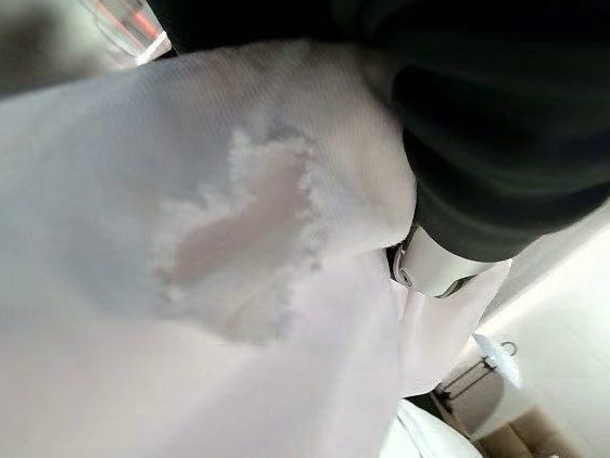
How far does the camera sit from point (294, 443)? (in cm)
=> 11 cm.
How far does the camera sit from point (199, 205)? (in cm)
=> 8 cm.
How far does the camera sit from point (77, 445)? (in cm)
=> 9 cm.
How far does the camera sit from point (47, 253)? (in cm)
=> 9 cm.
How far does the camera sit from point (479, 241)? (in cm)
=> 7 cm.
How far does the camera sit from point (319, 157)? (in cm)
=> 8 cm.
